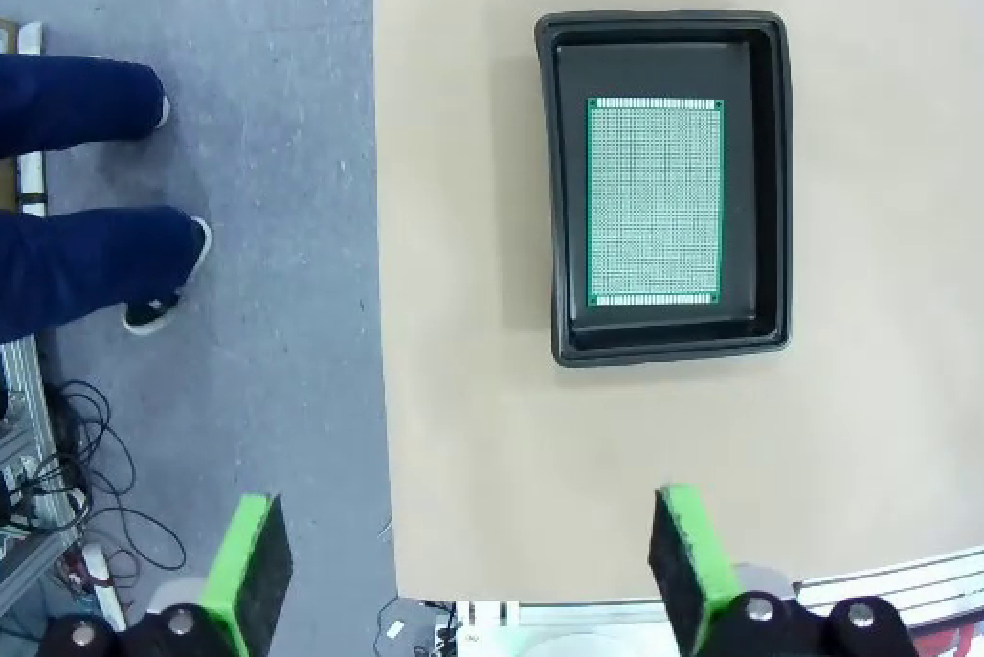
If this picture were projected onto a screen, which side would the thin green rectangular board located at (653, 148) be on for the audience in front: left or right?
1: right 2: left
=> 1
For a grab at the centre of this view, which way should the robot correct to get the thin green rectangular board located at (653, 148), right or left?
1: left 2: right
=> 2
